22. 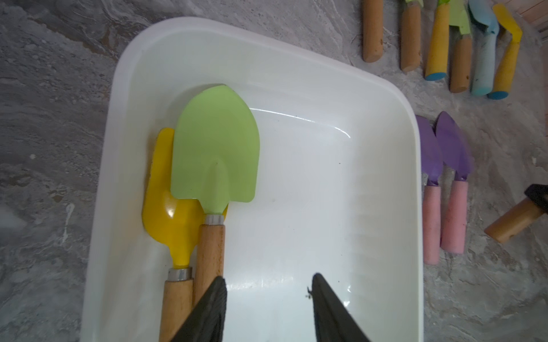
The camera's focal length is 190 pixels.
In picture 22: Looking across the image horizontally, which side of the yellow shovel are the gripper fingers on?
Right.
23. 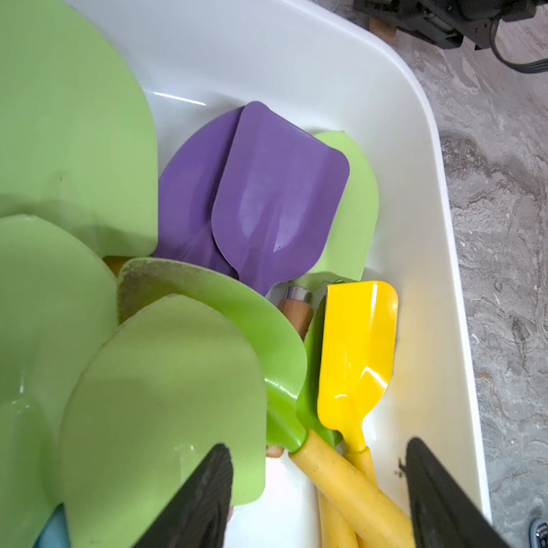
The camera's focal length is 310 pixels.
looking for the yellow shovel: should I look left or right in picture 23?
Right.
